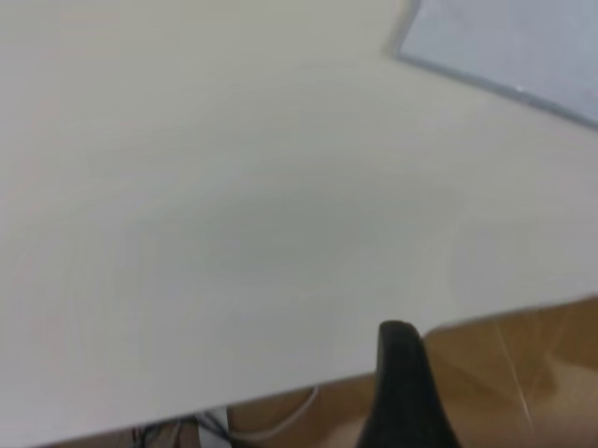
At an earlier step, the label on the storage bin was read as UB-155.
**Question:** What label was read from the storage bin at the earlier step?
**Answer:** UB-155

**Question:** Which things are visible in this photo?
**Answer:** White tabletop, grey flat item, dark gripper finger, cables, brown floor

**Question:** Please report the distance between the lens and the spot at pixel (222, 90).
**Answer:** Measured from the camera, the spot at pixel (222, 90) is 20 inches away.

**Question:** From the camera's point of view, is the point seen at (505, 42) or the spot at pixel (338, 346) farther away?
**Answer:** Comparing how far the spot at pixel (338, 346) and the point seen at (505, 42) are from the camera, the farther is the point seen at (505, 42).

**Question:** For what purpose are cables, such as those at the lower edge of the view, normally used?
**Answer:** Carrying power or data

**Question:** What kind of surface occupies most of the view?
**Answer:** A plain, smooth white tabletop

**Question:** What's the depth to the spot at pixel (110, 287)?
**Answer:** Seen from the camera, the spot at pixel (110, 287) lies at a depth of 18 inches.

